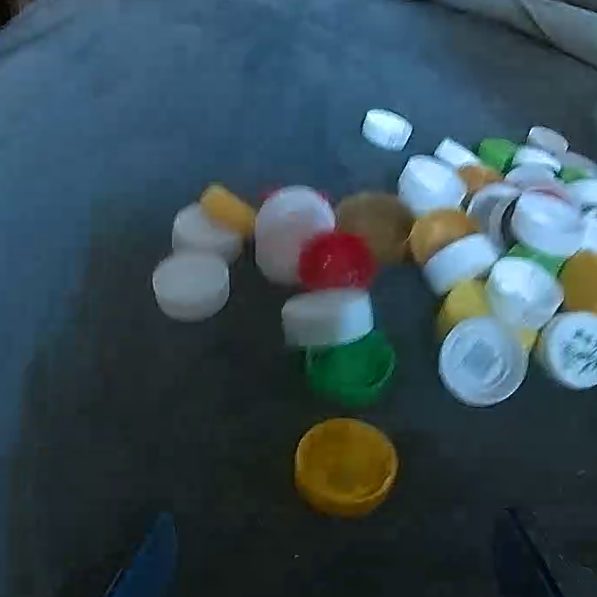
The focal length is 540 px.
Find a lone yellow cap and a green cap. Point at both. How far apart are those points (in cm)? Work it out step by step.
Lone yellow cap: pixel (345, 465), depth ~ 15.9 cm
Green cap: pixel (350, 369), depth ~ 17.9 cm
Offset in the image plane ~ 2.9 cm
Depth offset = 17.9 - 15.9 = 2.0 cm
Total distance = sqrt(offset in the image plane**2 + depth offset**2) = sqrt(2.9**2 + 2.0**2) = 3.5 cm
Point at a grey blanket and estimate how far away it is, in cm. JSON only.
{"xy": [64, 135], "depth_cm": 27.7}
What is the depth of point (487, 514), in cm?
15.8
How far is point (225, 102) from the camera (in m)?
0.313
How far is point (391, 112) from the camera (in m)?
0.331
